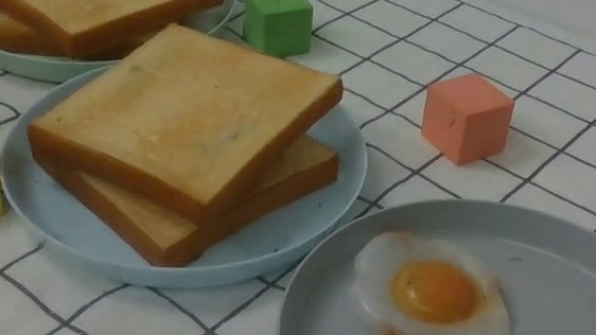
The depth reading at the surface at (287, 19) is 60 centimeters.
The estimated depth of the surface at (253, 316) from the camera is 44 centimeters.
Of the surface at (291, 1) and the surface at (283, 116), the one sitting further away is the surface at (291, 1).
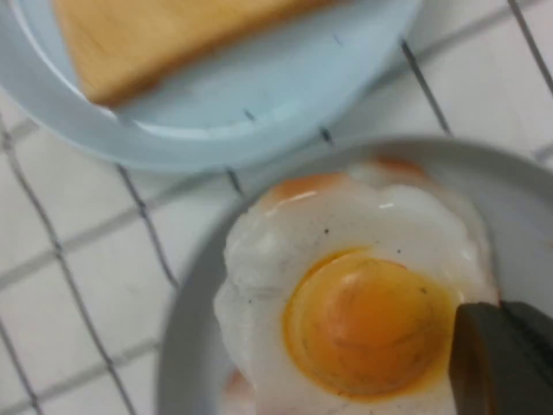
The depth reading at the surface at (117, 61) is 20 centimeters.
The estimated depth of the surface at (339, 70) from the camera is 20 centimeters.
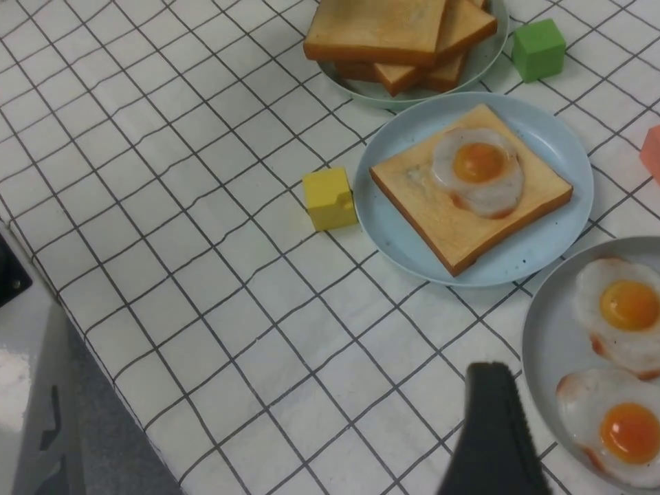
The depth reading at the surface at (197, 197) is 55 centimeters.
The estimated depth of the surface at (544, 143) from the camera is 51 centimeters.
